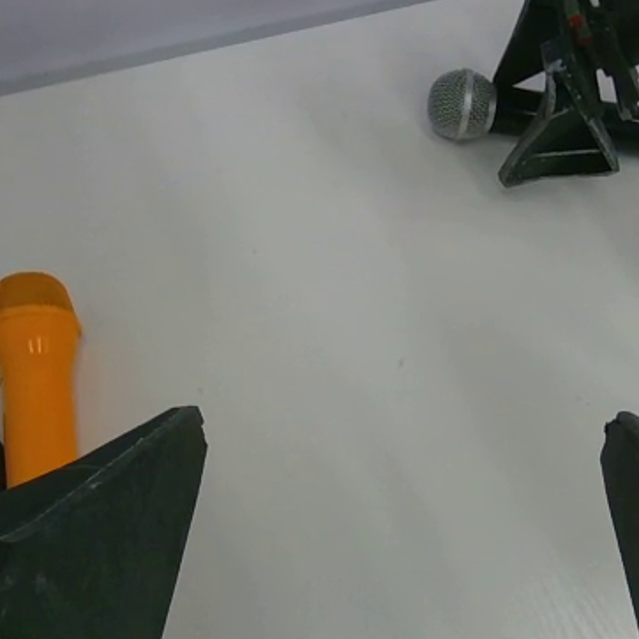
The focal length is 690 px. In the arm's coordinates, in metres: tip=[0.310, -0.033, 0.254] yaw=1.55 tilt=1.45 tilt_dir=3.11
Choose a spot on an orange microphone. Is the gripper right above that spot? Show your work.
Orange microphone: at (34, 330)
Spot straight below the gripper: (363, 635)
Gap right in the picture ≈ -0.182 m
Gap up in the picture ≈ 0.139 m
Picture right, in the arm's axes = (cos(yaw), sin(yaw)) = (cos(1.55), sin(1.55)) = (0.021, 1.000)
Picture up, in the arm's axes = (-sin(yaw), cos(yaw)) = (-1.000, 0.021)
Move = gap right · picture right + gap up · picture up = -0.182 · (0.021, 1.000) + 0.139 · (-1.000, 0.021) = (-0.143, -0.179) m
Target = tip + move = (0.310, -0.033) + (-0.143, -0.179) = (0.167, -0.212) m
Length of the move = √((-0.143)² + (-0.179)²) = 0.229 m
Lined up (within 0.02 m)? 0.229 ≥ 0.02, so no
